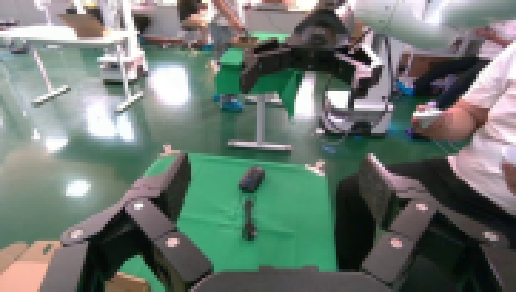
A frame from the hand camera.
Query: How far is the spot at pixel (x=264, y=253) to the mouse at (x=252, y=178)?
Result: 249 mm
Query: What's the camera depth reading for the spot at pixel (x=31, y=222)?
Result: 1319 mm
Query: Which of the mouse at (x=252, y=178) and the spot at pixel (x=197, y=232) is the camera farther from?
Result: The mouse at (x=252, y=178)
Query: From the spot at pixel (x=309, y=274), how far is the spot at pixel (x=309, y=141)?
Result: 1964 mm
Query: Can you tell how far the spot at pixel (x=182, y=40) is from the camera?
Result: 4118 mm
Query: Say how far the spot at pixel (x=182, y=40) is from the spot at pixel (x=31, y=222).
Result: 3482 mm
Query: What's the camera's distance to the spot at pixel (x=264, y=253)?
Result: 648 mm
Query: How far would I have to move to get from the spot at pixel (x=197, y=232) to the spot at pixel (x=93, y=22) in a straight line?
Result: 2131 mm
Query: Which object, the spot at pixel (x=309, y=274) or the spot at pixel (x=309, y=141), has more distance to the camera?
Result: The spot at pixel (x=309, y=141)
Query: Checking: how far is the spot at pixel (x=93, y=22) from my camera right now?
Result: 2033 mm
